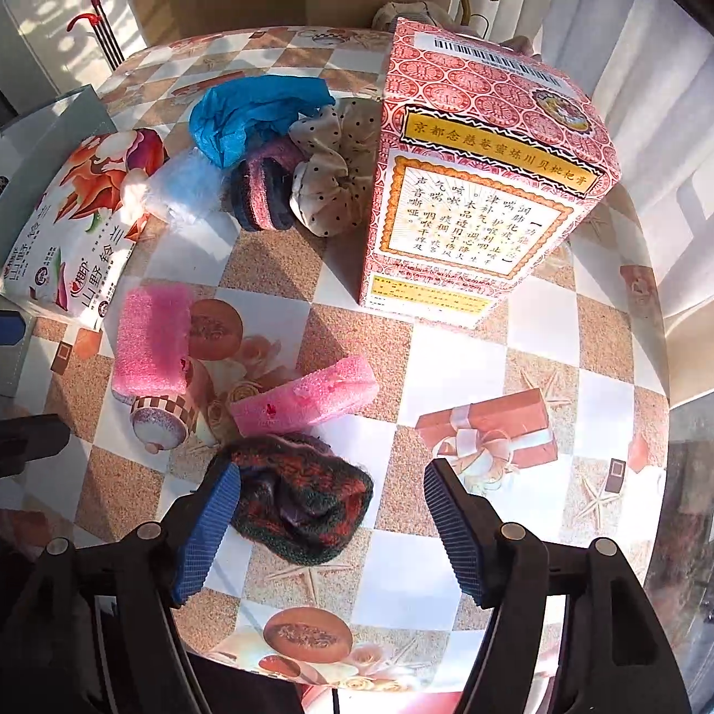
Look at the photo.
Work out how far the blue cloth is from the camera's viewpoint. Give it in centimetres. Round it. approx. 16 cm
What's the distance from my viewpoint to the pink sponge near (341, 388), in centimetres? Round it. approx. 16 cm
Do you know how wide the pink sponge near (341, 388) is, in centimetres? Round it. approx. 2 cm
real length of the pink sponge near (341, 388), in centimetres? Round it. approx. 7 cm
